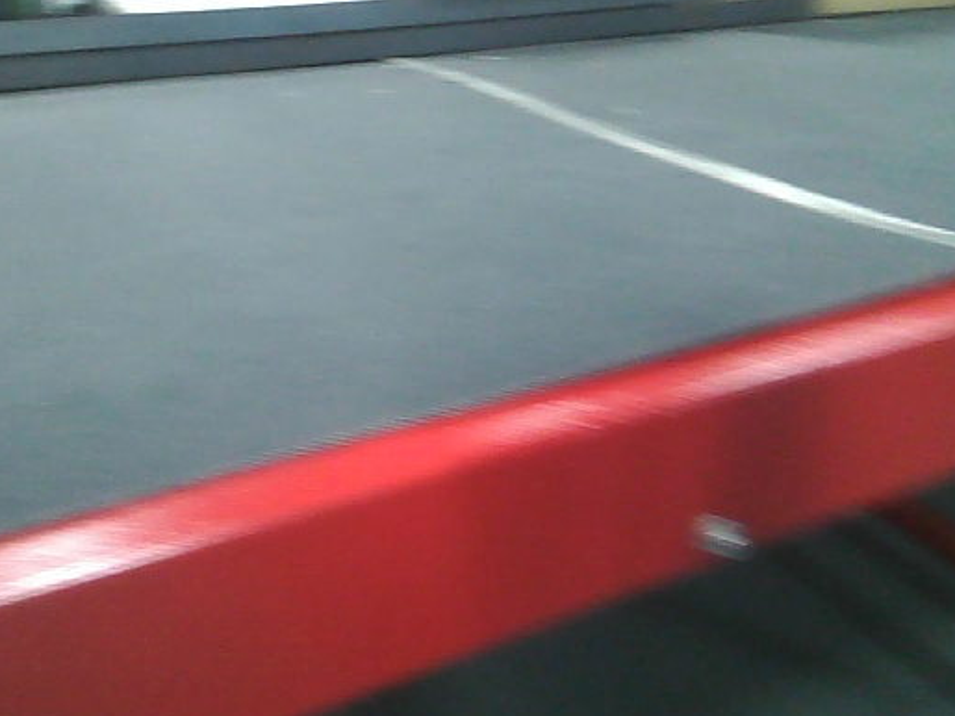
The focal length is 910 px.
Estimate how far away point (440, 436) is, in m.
0.362
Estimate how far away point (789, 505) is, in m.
0.415
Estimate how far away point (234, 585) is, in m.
0.305
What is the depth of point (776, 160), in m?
0.744
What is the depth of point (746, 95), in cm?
95.9
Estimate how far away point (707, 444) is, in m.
0.379
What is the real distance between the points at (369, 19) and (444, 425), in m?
0.935
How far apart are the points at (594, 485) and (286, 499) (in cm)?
12.0
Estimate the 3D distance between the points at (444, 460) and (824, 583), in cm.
124.9
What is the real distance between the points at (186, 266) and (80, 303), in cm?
6.8
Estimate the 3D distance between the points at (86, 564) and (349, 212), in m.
0.377
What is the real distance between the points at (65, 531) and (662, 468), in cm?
22.8
